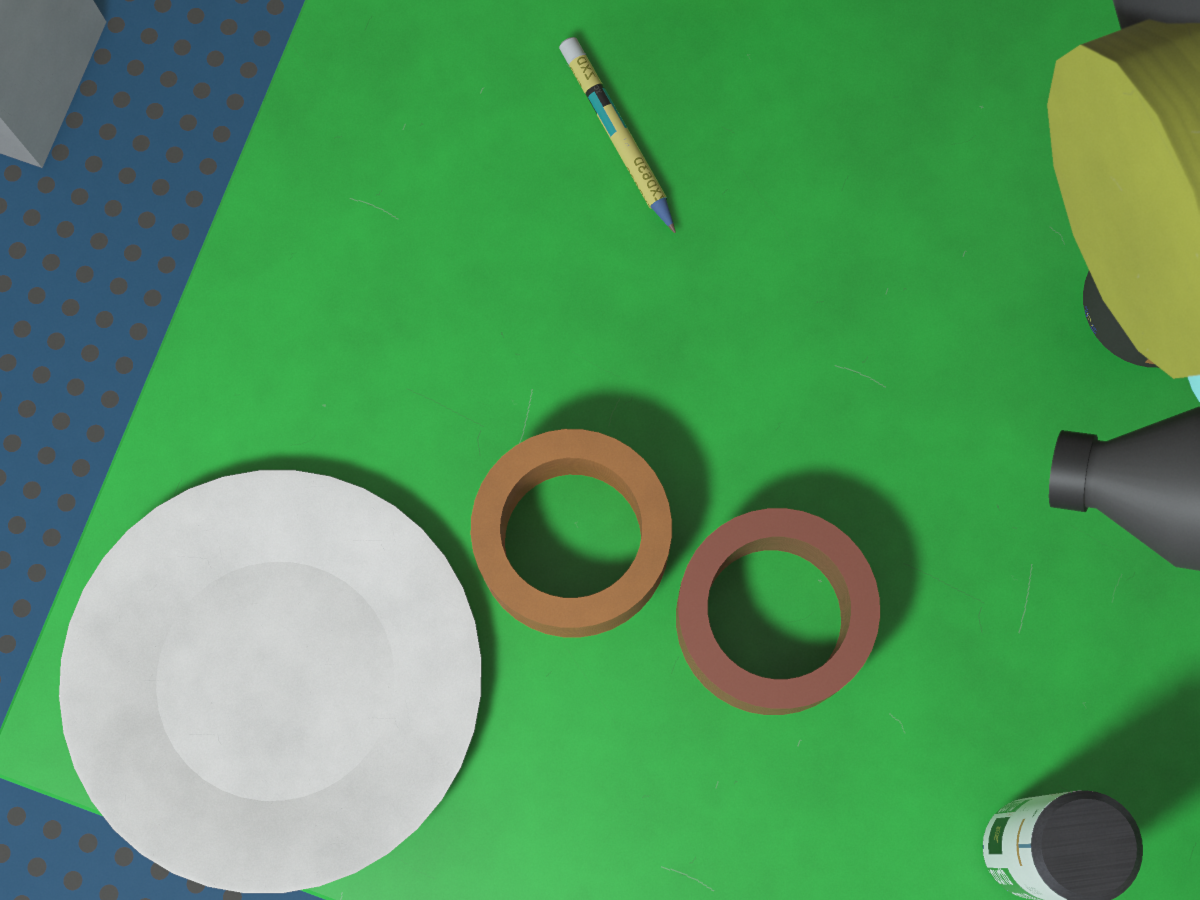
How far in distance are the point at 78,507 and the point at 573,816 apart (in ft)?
3.529

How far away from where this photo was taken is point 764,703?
1.029 m

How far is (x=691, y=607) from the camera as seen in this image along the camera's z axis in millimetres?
1039

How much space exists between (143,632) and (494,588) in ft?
0.655

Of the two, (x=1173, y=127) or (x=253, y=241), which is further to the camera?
(x=253, y=241)

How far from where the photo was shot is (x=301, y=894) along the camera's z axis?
1.919 meters

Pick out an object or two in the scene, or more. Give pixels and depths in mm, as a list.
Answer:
- plate (270, 681): 1077 mm

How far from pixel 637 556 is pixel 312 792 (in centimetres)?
21.9

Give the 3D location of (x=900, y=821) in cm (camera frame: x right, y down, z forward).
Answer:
(16.2, 20.1, 106.3)

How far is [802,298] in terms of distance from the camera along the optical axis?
3.684ft

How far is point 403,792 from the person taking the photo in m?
1.054

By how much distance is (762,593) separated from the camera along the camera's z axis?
3.572ft

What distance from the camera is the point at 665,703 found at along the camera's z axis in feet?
3.533

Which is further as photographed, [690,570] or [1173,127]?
[690,570]

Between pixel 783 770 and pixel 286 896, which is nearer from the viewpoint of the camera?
pixel 783 770

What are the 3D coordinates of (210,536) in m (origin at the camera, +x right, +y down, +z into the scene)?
(-0.215, 0.048, 1.086)

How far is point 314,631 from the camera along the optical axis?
1.082m

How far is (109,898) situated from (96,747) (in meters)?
0.929
